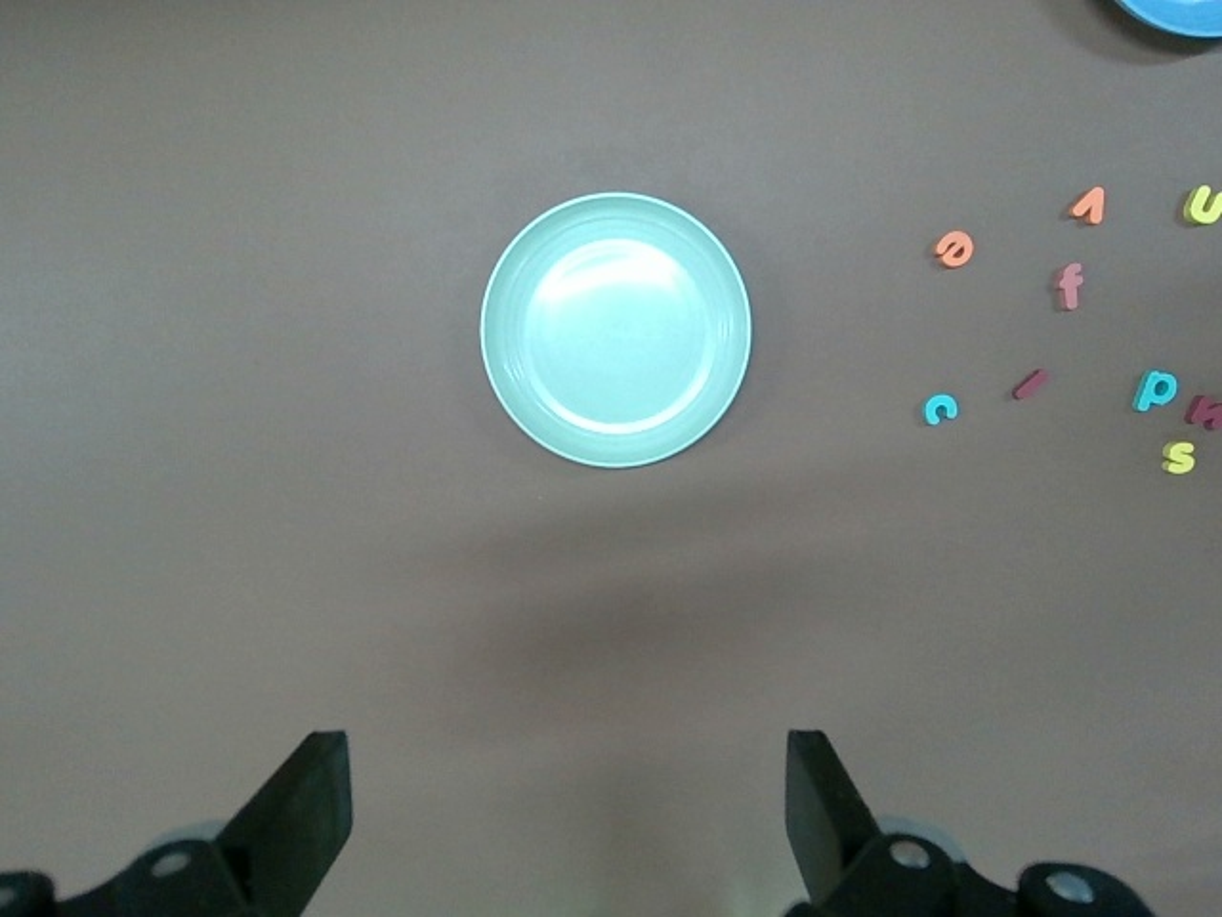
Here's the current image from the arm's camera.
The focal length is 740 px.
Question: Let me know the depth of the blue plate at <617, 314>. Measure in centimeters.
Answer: approximately 55.8 centimeters

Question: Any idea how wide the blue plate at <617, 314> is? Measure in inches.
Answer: approximately 7.7 inches

